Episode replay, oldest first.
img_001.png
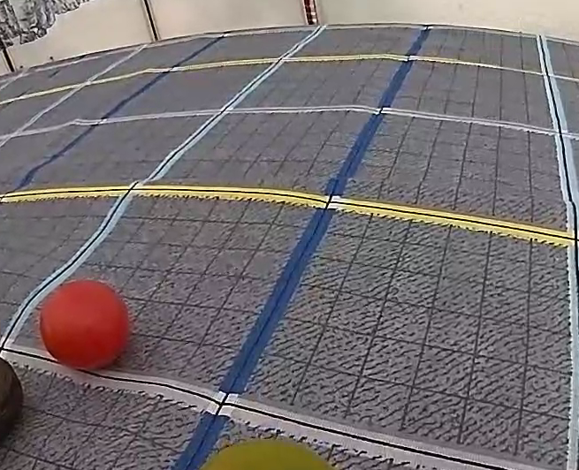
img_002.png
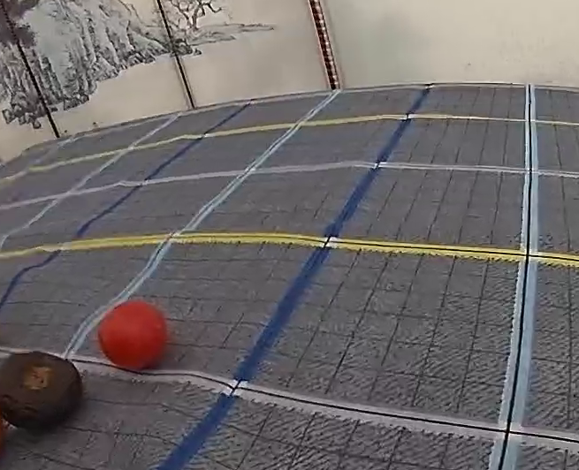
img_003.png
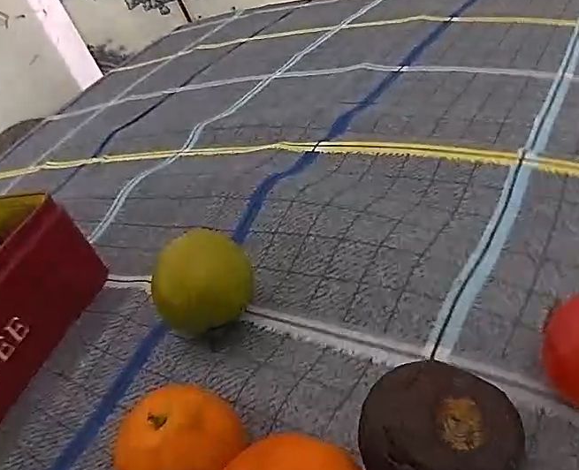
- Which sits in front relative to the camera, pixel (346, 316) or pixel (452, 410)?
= pixel (452, 410)
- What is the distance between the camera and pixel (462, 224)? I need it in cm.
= 19.4
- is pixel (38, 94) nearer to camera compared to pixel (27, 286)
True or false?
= False.
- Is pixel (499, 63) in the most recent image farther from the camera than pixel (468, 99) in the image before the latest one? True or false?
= False.
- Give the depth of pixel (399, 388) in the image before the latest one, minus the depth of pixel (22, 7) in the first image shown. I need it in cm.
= -103.0
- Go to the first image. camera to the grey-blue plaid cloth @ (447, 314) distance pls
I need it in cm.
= 17.0
